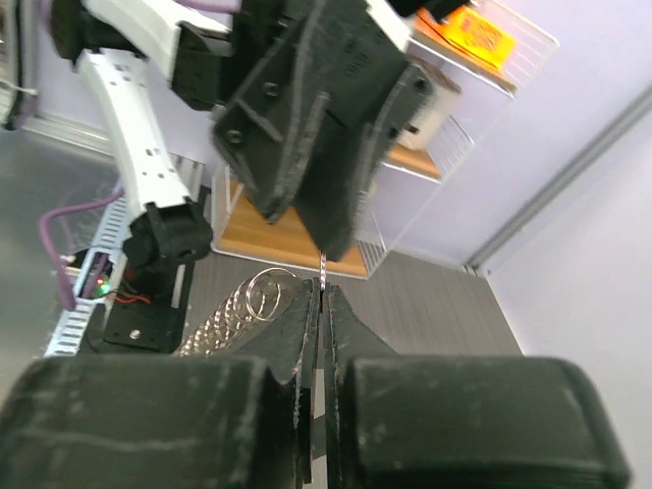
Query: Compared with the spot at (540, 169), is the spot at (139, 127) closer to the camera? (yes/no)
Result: Yes
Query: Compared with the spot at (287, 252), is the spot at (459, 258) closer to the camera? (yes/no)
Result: No
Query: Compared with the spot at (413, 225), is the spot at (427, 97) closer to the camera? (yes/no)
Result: Yes
